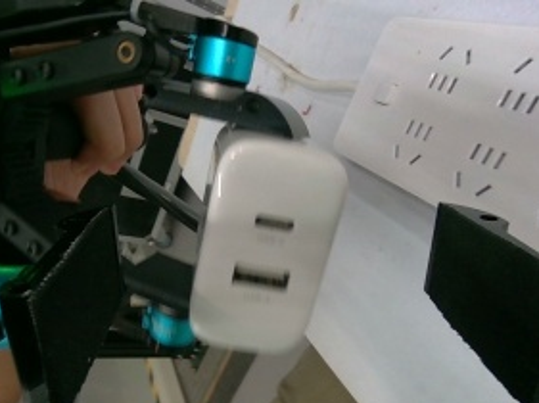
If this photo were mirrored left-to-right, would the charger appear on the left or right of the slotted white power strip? right
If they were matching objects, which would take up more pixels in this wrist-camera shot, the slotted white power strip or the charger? the charger
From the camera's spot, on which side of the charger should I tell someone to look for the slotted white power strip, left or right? right
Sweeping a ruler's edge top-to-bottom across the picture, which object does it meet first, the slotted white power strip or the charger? the slotted white power strip
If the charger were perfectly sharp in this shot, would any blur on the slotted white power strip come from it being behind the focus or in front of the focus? behind the focus
